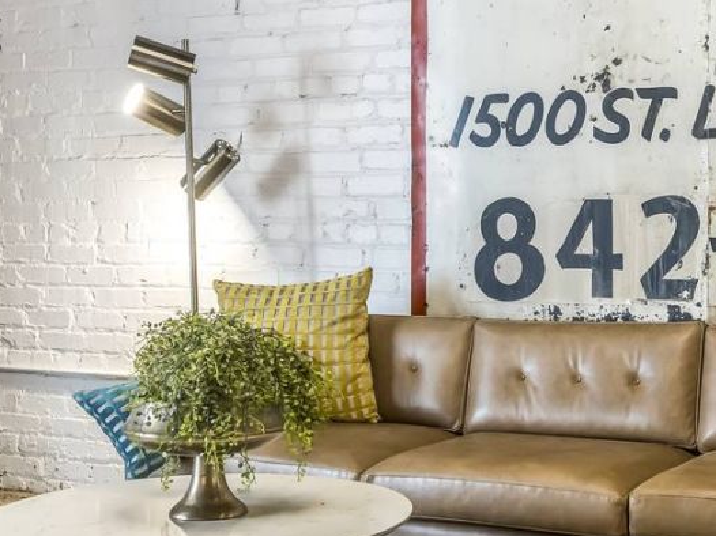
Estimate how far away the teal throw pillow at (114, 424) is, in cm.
338.3
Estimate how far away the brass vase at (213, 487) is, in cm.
257.8
